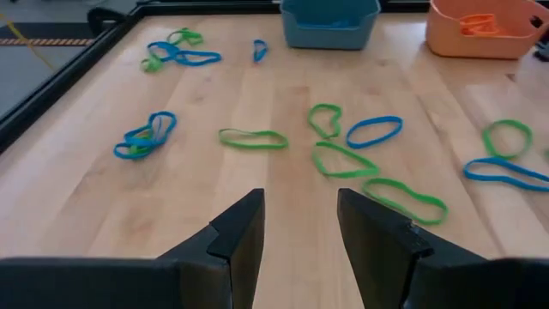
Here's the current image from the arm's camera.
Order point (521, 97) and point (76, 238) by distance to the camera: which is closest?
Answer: point (76, 238)
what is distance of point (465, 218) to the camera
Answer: 23.5 cm
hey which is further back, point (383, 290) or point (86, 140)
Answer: point (86, 140)
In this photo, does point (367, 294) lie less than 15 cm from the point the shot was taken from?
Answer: yes
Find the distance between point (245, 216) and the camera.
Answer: 7.9 cm
